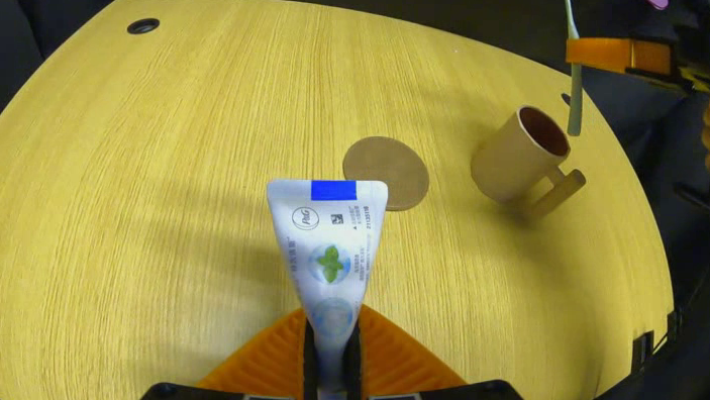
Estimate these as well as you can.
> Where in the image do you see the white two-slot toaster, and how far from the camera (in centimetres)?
white two-slot toaster not visible
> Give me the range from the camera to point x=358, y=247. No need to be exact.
12 centimeters
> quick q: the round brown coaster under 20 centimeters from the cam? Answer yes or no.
no
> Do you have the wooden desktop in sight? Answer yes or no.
yes
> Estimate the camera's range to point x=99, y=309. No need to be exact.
18 centimeters
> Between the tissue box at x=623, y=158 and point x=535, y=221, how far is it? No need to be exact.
no tissue box in view
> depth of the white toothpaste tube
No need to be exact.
11 centimeters
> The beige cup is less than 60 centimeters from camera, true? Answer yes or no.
yes
